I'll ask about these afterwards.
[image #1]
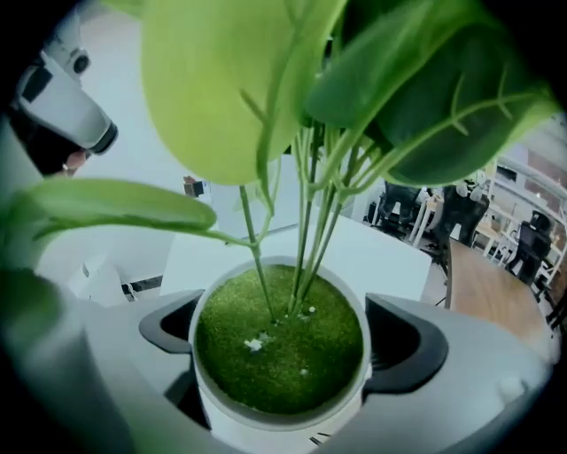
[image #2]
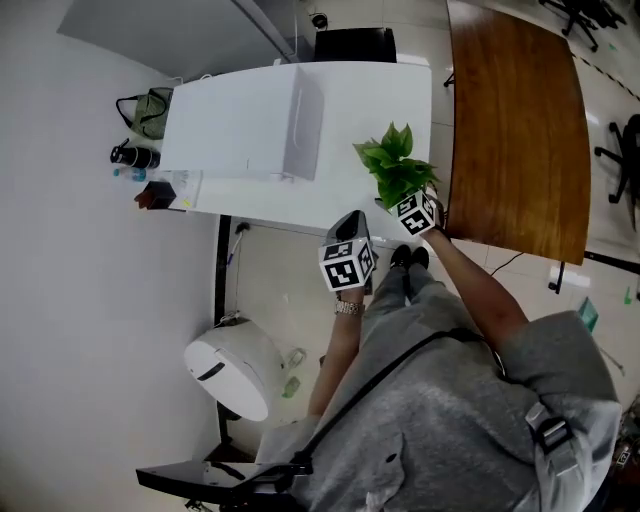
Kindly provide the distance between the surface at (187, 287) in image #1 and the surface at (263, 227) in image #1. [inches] Approximately 8.3 in.
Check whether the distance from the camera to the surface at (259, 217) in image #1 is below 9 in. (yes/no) No.
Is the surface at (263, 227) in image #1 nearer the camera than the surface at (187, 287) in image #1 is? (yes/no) No.
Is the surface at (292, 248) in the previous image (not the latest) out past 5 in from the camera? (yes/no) Yes.
